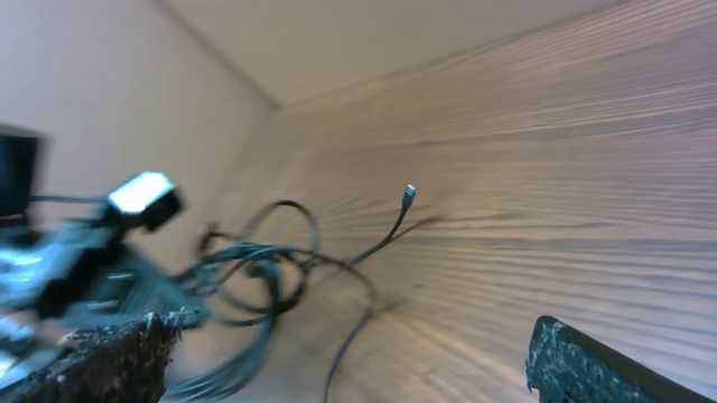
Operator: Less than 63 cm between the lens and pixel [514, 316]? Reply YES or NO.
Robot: YES
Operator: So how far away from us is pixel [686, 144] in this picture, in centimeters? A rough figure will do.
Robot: 26 cm
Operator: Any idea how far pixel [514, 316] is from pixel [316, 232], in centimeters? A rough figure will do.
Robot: 32 cm
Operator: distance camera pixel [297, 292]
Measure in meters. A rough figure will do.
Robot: 0.48 m
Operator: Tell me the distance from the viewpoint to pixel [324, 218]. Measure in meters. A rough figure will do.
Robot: 0.54 m
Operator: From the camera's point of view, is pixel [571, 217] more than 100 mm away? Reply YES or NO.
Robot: YES
